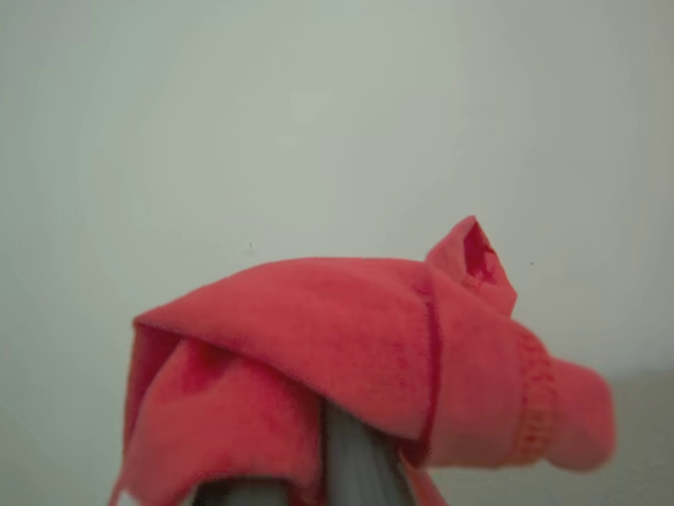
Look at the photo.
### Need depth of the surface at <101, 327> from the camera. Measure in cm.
54.7cm

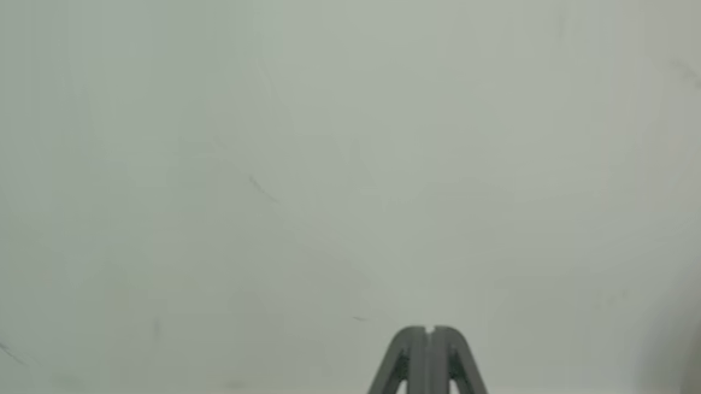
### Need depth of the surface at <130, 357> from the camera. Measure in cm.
81.5cm

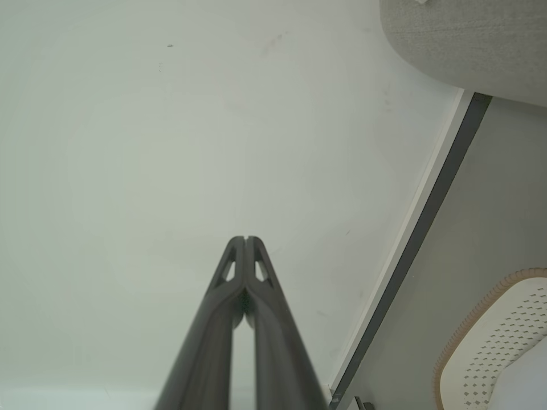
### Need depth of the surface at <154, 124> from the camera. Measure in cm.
49.8cm

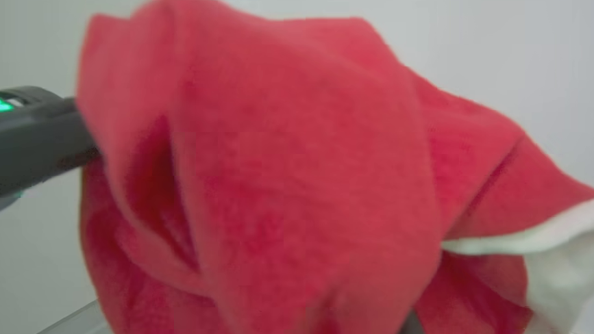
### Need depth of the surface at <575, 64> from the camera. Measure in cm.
36.0cm

